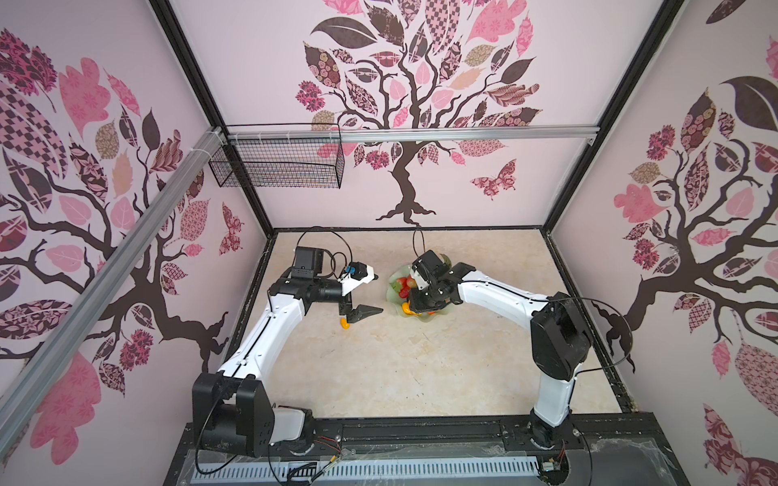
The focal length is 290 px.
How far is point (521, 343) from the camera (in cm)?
92.8
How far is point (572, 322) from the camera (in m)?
0.507
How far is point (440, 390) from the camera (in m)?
0.833
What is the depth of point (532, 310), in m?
0.515
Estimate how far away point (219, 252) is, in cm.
94.0
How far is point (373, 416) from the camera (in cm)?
80.2
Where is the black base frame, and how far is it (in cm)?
(613, 448), 74.3 cm
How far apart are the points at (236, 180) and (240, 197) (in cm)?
5.8
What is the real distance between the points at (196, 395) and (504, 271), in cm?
98.6
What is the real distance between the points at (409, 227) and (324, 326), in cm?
55.0
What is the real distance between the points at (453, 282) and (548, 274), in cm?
63.6
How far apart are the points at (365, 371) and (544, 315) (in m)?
0.565
